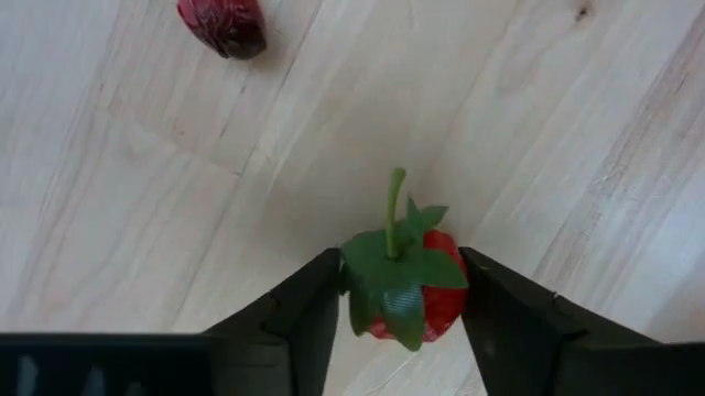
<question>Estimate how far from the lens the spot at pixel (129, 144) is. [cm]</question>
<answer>The depth is 10 cm.</answer>
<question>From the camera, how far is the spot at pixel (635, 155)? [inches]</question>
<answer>Close to 4 in.</answer>
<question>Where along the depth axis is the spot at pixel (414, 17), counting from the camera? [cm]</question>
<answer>The spot at pixel (414, 17) sits about 10 cm away.</answer>
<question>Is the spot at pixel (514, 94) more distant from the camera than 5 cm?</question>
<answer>Yes</answer>
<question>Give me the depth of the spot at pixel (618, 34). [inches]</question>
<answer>Approximately 4 in.</answer>
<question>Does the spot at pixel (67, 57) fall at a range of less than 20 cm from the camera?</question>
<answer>Yes</answer>
